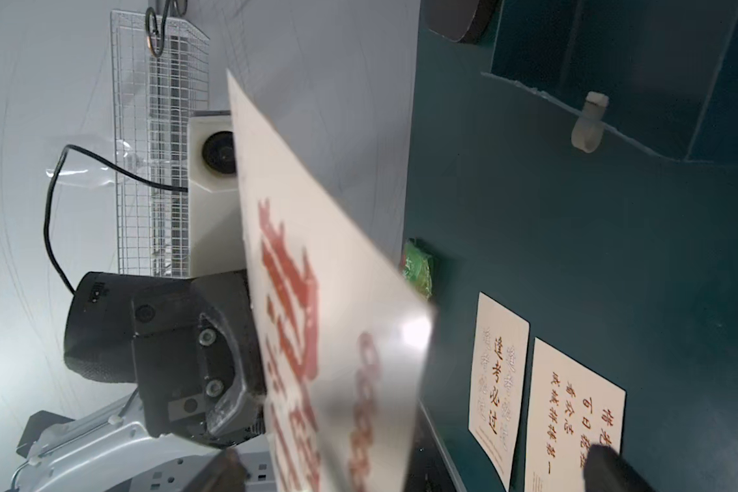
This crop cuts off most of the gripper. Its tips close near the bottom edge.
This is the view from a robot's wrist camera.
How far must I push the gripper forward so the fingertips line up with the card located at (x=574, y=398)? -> 15.8cm.
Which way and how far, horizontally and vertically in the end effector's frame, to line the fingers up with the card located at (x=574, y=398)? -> 11.6cm right, 14.2cm down.
